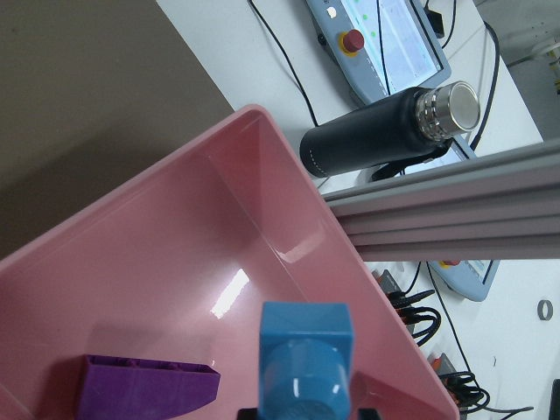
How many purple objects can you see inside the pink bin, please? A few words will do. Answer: Just one.
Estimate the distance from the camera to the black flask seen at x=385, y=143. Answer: 43.2 centimeters
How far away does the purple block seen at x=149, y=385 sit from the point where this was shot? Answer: 28.6 centimeters
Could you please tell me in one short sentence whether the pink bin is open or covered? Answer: The pink bin is open at the top.
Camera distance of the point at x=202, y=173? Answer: 35.6 centimeters
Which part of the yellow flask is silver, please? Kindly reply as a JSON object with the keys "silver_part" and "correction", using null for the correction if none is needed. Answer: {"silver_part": "the lid", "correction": "The flask is black, not yellow."}
